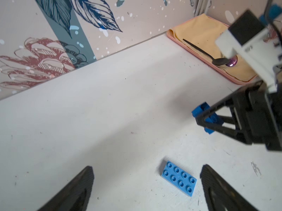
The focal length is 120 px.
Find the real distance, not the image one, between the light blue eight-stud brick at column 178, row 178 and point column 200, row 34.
roughly 0.537 m
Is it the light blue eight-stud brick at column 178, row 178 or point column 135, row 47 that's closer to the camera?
the light blue eight-stud brick at column 178, row 178
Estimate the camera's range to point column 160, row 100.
roughly 0.348 m
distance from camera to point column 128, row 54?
roughly 0.469 m
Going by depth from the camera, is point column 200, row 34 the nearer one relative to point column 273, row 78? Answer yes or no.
no
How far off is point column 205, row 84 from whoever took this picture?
roughly 0.370 m
